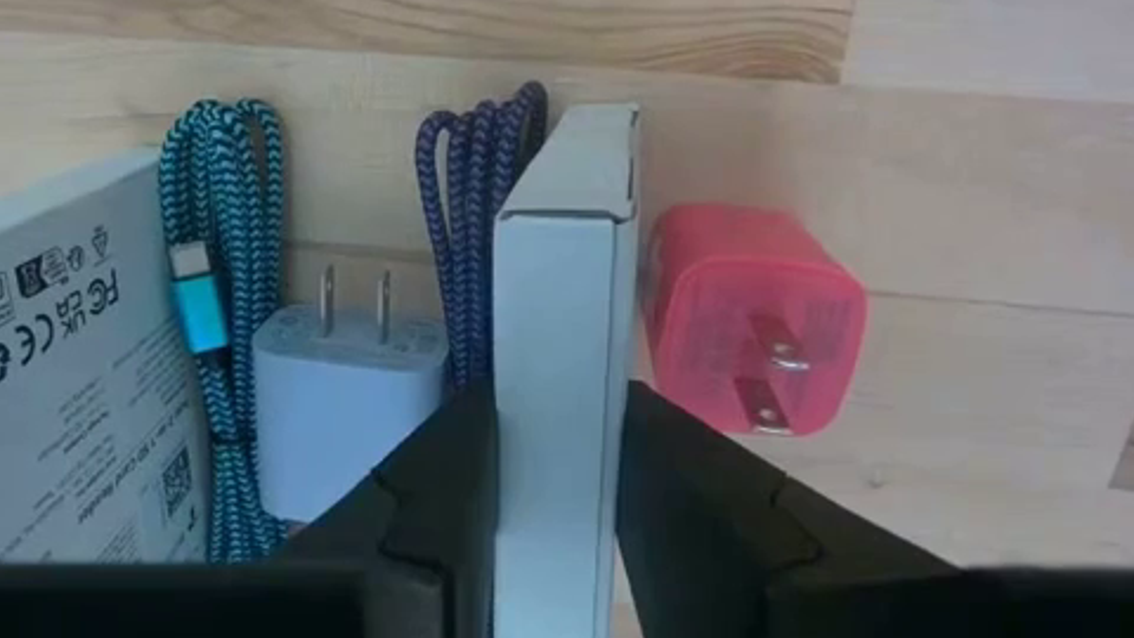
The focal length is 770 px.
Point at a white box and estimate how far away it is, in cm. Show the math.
Position in the image: (568, 216)
Opposite edges: (497, 400), (624, 400)
Apparent span = 624 - 497 = 127 px
Real span ≈ 1.5 cm
Distance from the camera = focal length × real span / apparent span = 770 × 1.5 / 127 = 9.1 cm
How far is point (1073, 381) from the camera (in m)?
0.171
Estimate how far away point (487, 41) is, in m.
0.160
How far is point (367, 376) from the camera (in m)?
0.160
